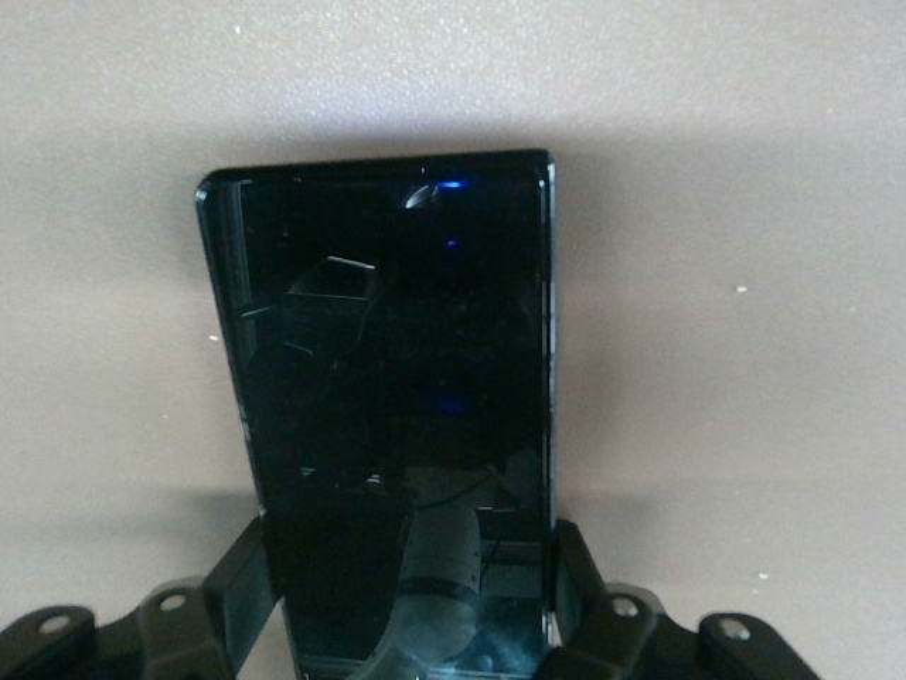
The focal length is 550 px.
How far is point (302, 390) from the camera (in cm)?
11.8
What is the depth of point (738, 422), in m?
0.13
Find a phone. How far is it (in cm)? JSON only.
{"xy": [385, 286], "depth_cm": 10.8}
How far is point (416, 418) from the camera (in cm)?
11.8
